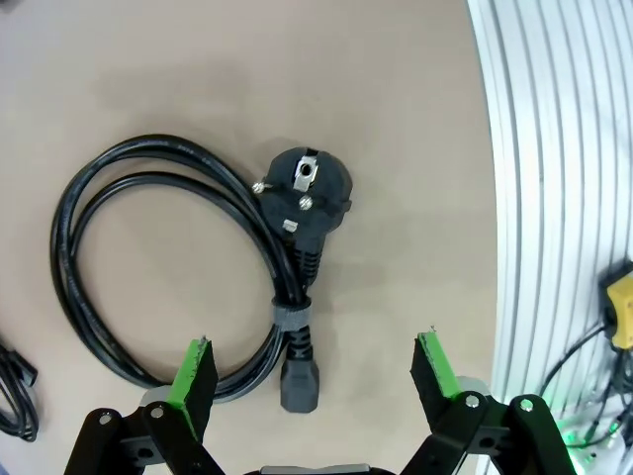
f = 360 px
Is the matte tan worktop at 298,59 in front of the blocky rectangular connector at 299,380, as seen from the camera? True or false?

true

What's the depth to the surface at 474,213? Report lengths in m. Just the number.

0.177

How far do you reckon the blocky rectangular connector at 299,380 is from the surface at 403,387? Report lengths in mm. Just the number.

71

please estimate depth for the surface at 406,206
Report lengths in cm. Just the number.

17.7

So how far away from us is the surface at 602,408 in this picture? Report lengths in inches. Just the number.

14.7

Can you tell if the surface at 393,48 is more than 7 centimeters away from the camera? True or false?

true

